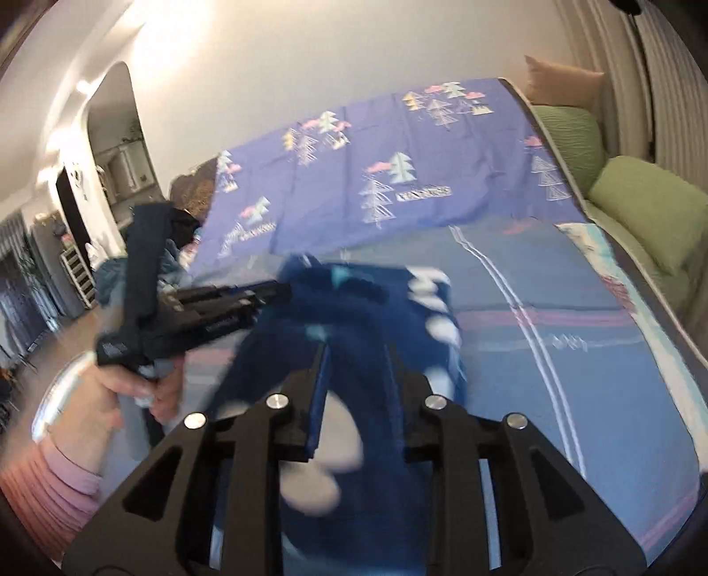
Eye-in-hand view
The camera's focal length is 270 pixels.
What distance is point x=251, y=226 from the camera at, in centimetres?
Somewhere near 98.8 centimetres.
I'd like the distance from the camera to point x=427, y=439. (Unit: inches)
Close to 2.6 inches.
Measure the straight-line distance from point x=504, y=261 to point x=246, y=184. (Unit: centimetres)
The distance is about 113.9 centimetres.
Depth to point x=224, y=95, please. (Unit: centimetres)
The depth is 114.2 centimetres.
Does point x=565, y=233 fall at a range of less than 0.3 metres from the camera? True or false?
False
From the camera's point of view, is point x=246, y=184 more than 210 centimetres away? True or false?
False
